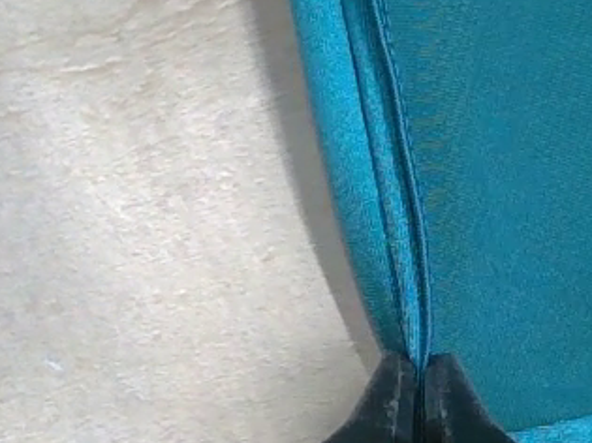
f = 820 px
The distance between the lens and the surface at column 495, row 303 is 6 inches.
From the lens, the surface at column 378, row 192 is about 6 inches away.
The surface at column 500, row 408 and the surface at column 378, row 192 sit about 2 inches from each other.
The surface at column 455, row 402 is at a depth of 4 inches.
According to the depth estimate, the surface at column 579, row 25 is 6 inches from the camera.
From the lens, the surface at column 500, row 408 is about 6 inches away.
